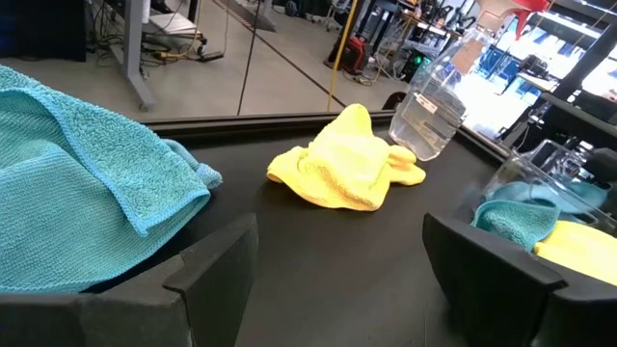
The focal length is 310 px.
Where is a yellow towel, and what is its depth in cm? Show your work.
Location: (339, 173)
Endpoints: (318, 134), (372, 210)
Size in pixels = √((372 - 318)² + (210 - 134)²) = 93 px
True size ≈ 10.9 cm
Depth = focal length · true size / size in pixels = 310 · 10.9 / 93 = 36.3 cm
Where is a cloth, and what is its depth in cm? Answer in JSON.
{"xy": [522, 221], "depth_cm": 32.4}
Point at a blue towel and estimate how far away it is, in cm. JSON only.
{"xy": [106, 186], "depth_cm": 20.2}
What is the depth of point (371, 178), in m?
0.35
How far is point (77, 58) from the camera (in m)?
1.87
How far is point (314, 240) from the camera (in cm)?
29.7
